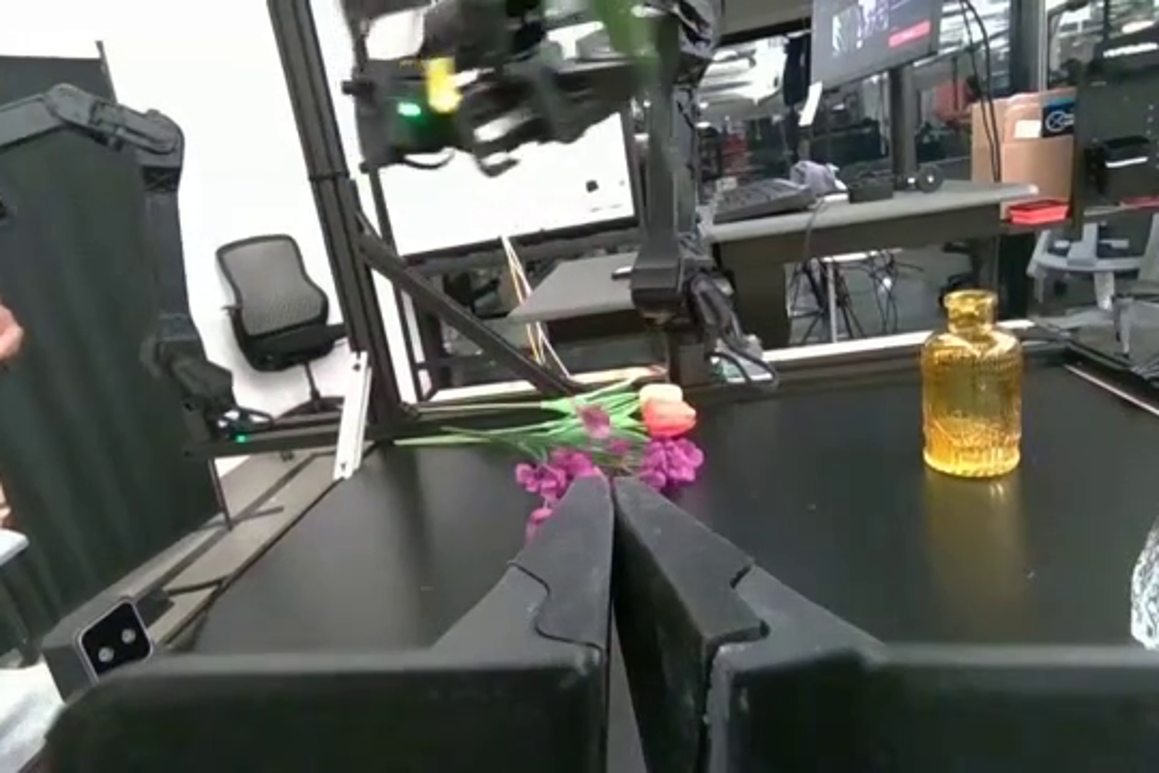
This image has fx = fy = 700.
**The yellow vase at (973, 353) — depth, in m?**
0.493 m

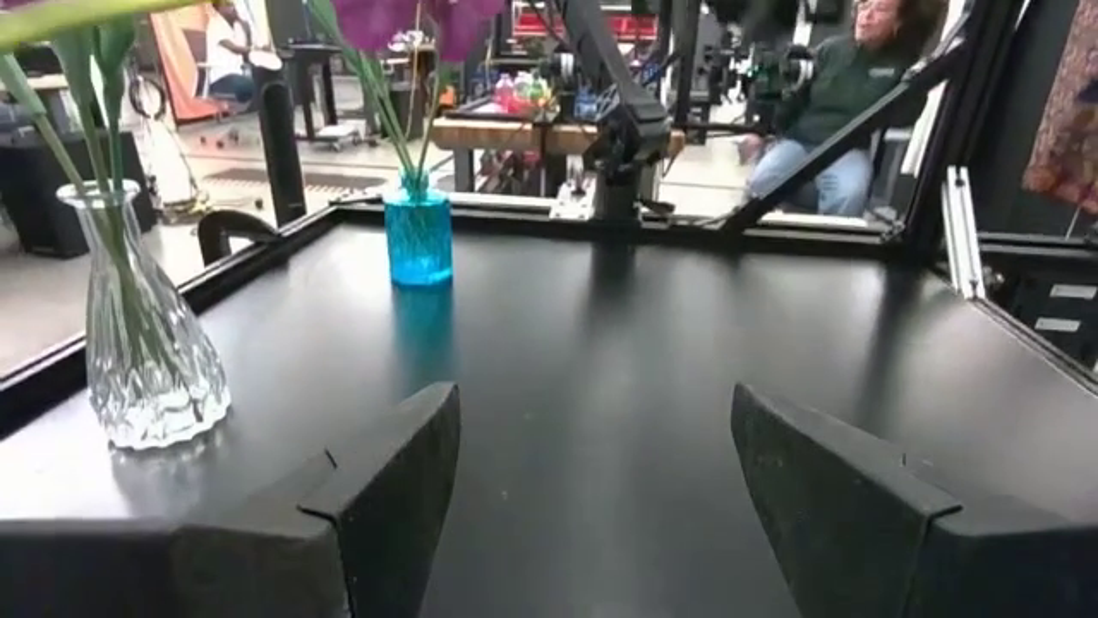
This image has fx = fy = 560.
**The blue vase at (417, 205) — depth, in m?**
0.519 m

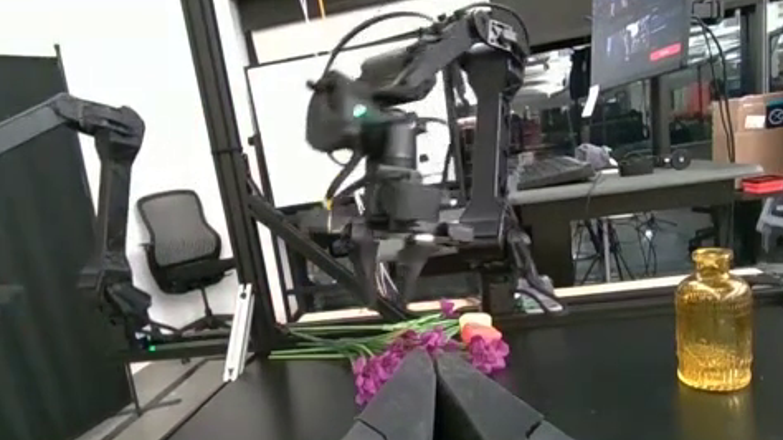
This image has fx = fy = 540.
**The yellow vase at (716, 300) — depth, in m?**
0.496 m

